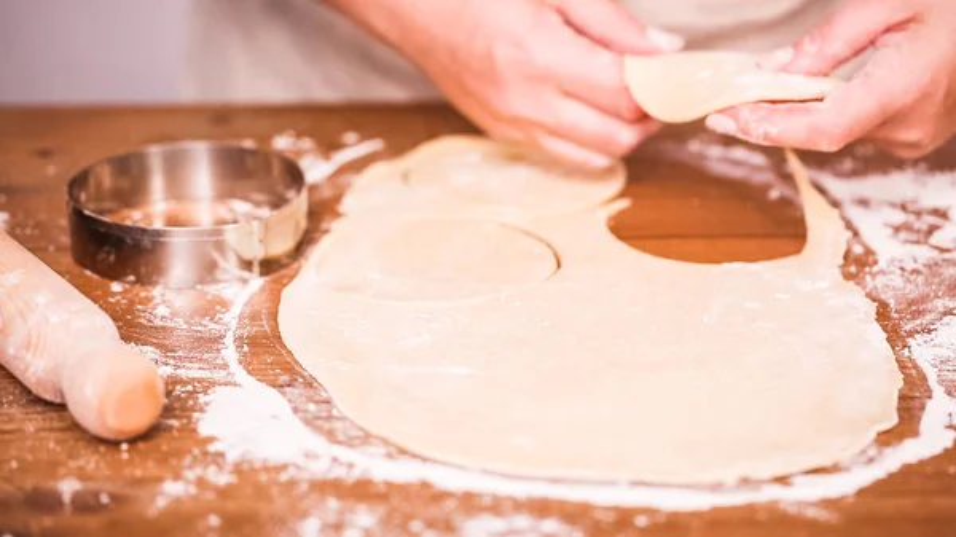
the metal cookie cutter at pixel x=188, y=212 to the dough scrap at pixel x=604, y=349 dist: 0.22 m.
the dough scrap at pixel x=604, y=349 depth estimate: 0.61 m.
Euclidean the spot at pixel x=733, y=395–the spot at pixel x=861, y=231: 0.16 m.
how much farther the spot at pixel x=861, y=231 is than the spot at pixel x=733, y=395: 0.13 m.
